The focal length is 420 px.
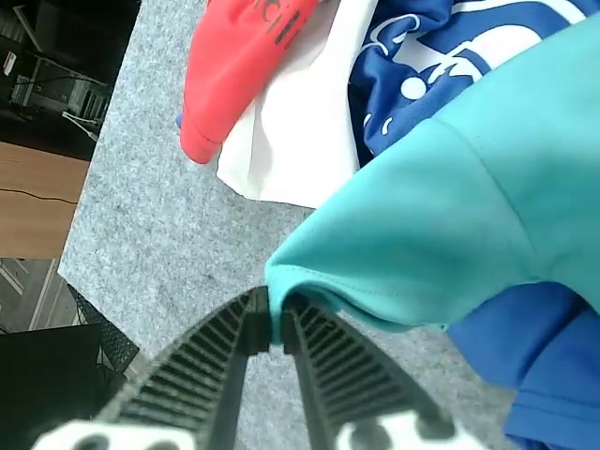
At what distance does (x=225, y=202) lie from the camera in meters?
0.28

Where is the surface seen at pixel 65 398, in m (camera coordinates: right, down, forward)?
(-0.675, 0.501, 1.227)

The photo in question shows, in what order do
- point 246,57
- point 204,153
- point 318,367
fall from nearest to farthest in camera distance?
point 318,367 < point 246,57 < point 204,153

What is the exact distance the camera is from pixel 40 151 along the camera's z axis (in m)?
1.25

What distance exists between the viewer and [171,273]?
297 millimetres

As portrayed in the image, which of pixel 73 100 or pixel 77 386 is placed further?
pixel 73 100

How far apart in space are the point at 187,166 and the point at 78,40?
1.49 m

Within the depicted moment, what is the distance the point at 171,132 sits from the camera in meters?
0.31

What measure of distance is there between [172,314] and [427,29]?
234mm

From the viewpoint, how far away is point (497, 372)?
0.594 feet

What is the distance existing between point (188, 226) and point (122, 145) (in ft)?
0.33

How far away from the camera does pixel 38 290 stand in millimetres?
1606

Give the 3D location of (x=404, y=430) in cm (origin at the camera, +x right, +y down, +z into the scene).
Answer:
(1.8, 3.5, 7.3)

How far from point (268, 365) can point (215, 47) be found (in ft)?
0.60

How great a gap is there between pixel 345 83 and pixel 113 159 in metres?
0.23

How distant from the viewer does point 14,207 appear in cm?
122.9

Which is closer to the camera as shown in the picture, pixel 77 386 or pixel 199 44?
pixel 199 44

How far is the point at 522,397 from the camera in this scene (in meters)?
0.17

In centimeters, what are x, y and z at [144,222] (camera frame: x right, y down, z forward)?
(-11.4, -0.2, 31.5)

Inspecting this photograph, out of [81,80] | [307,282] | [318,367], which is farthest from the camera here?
[81,80]

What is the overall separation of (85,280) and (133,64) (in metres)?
0.18

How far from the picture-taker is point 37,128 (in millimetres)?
1356
